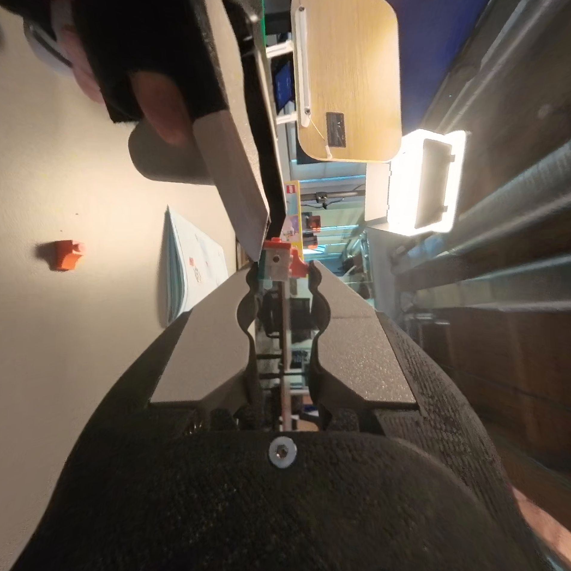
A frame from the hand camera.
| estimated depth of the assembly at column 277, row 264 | 5.1 inches. |
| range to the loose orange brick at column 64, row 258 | 5.3 inches. |
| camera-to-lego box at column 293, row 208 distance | 22.1 inches. |
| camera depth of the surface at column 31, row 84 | 5.0 inches. |
